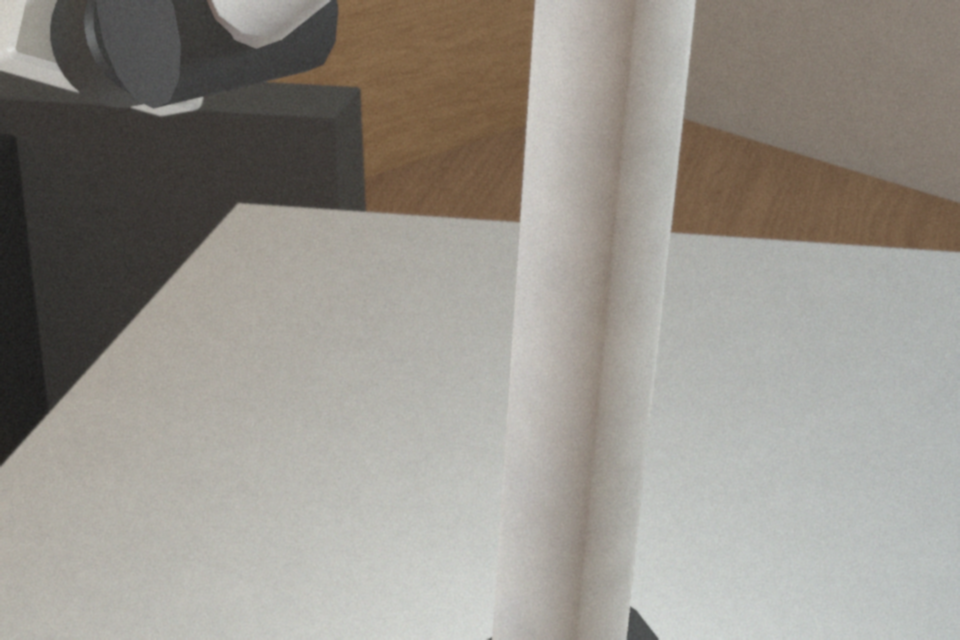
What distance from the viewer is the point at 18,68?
98.1 cm

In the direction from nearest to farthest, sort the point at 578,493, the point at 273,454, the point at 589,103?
the point at 589,103 < the point at 578,493 < the point at 273,454

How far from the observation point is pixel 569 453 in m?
0.76

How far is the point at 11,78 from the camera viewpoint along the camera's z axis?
3033 millimetres

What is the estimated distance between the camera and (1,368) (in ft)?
9.81

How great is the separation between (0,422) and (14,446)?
0.07 m

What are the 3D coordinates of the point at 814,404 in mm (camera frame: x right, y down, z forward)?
(243, 61, 1520)

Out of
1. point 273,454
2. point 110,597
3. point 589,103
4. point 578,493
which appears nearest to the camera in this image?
point 589,103

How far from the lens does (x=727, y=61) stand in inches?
177.54

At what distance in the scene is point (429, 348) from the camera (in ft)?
5.31

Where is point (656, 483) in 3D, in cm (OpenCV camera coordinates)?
(12.0, 11.1, 141.8)

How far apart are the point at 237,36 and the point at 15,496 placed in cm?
66.7

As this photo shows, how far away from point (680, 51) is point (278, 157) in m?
2.24

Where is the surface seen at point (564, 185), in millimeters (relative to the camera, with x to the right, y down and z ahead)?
(29, -46, 709)

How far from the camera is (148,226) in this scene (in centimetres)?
299.3

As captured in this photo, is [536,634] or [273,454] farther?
[273,454]

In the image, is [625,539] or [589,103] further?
[625,539]

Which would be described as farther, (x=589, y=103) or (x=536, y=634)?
(x=536, y=634)

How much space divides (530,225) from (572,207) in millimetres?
23

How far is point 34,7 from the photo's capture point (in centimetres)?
95.8

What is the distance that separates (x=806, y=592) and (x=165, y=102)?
0.61 metres

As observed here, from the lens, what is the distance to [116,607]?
128.8cm

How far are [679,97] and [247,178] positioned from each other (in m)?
2.26
